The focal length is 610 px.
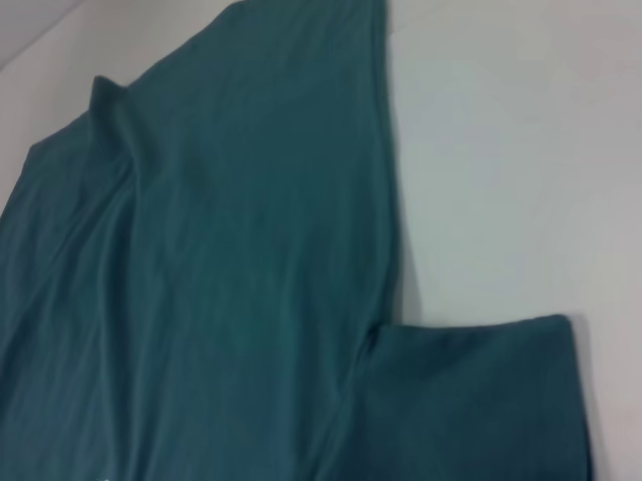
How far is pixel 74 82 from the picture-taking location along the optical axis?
0.832 meters

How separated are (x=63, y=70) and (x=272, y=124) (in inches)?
23.37

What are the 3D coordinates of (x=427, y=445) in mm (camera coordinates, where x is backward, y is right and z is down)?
(-239, 40, 79)

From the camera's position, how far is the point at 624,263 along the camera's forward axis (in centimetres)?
23.2

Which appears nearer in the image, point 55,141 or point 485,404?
point 485,404

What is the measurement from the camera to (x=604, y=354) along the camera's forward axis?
0.717 ft

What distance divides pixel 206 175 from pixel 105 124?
0.708 feet

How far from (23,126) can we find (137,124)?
0.371 metres

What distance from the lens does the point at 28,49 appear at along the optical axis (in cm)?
112.9

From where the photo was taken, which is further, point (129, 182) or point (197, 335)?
point (129, 182)

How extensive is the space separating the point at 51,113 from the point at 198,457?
2.160 ft

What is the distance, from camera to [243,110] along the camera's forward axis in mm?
483

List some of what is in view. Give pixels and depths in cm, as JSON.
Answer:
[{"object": "sleeve", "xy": [471, 401], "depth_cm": 23.7}]

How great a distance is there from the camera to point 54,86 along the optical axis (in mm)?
882

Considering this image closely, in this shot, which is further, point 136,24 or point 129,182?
point 136,24

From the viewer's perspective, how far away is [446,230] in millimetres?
293

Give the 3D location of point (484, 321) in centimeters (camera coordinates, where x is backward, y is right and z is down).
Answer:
(-25.5, 6.6, 3.3)

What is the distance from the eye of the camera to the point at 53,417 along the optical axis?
403 millimetres
